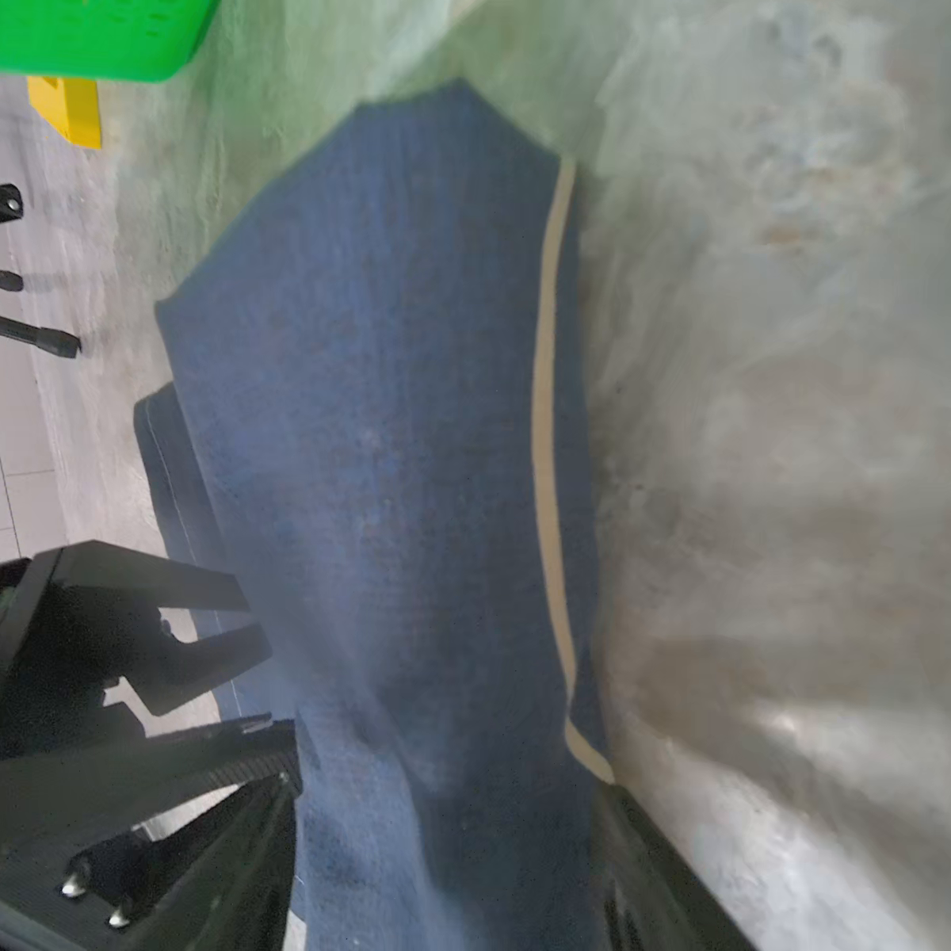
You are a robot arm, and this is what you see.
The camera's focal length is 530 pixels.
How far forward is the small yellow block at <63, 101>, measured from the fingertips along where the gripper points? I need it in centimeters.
About 28.6 cm.
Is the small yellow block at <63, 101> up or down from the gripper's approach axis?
Up.
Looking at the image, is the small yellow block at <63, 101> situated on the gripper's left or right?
Left.
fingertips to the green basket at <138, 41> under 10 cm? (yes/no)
No.
